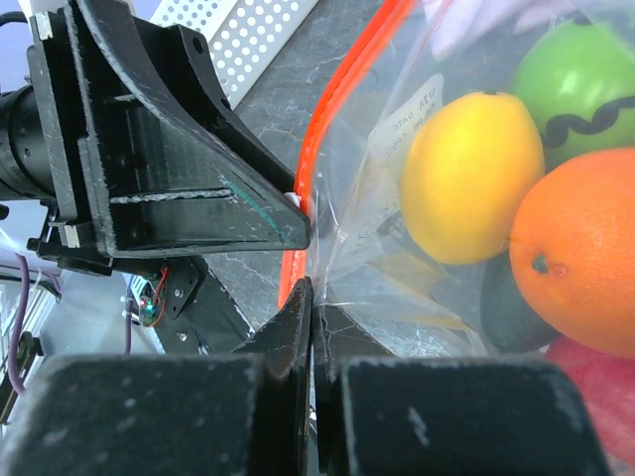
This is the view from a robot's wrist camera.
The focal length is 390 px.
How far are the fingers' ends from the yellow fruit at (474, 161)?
approx 0.096 m
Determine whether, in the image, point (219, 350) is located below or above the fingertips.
below
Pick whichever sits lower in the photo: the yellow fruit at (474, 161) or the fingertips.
the fingertips
